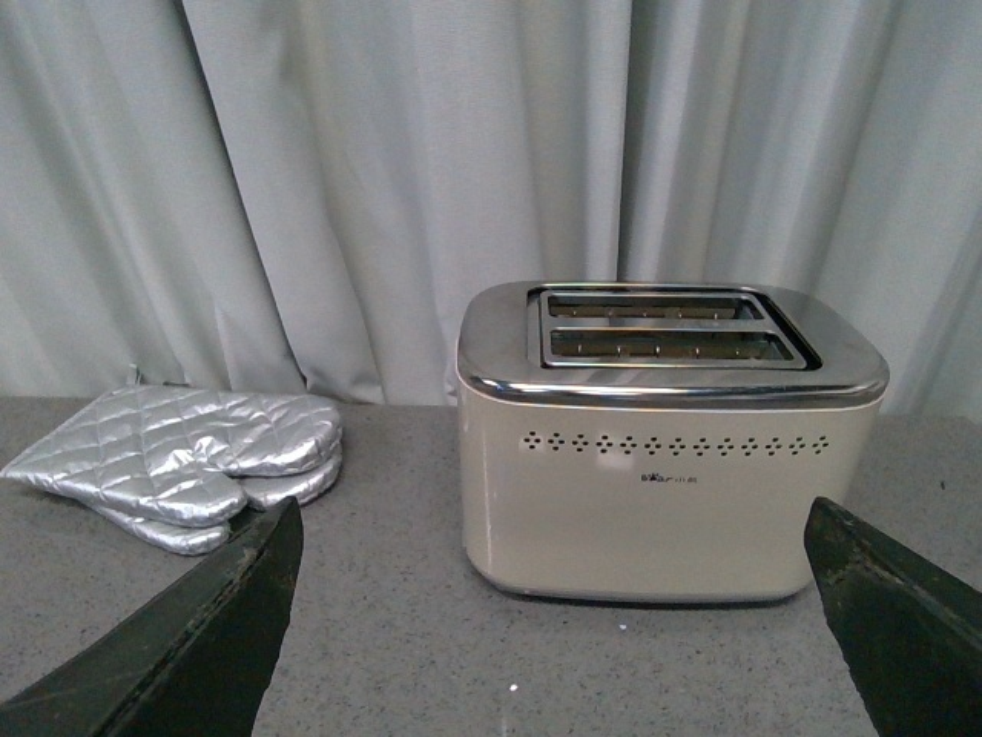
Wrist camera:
**Would the toaster seen at (x=655, y=430) make it through a 30 centimeters-wide passage?**
yes

